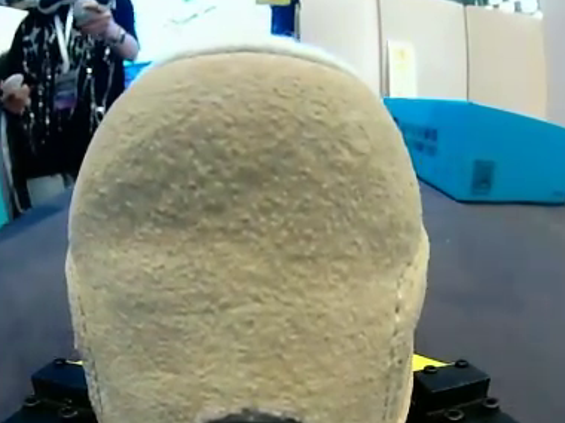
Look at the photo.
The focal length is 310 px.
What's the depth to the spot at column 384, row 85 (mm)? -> About 2068 millimeters.
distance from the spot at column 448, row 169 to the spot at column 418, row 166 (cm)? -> approx 9.2 centimeters
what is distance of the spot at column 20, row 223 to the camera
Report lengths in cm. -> Roughly 32.2 centimeters from the viewpoint.
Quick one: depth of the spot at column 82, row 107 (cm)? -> Maybe 76.1 centimeters.
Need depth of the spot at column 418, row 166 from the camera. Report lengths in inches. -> Approximately 20.0 inches.
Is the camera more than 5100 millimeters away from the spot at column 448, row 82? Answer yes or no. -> No.
